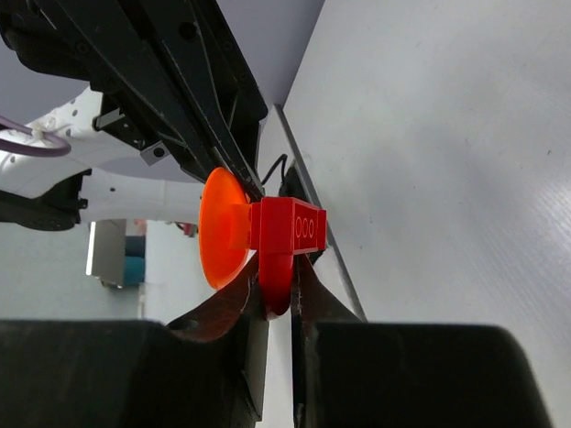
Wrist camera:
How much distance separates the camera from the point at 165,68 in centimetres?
Looking through the camera, the point at 165,68 is about 15.6 centimetres away.
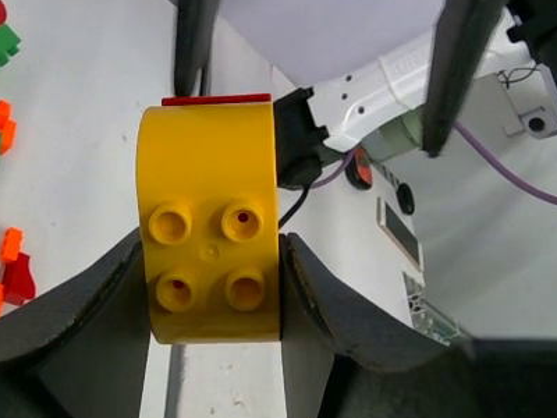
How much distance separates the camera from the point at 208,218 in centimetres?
Looking through the camera, the point at 208,218 is about 12.2 centimetres away.
